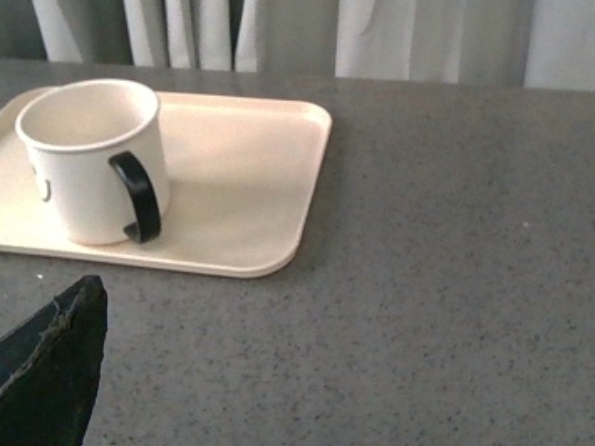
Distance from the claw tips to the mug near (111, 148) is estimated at 0.357m.
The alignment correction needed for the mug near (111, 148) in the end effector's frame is 0.148m to the left and 0.143m down.
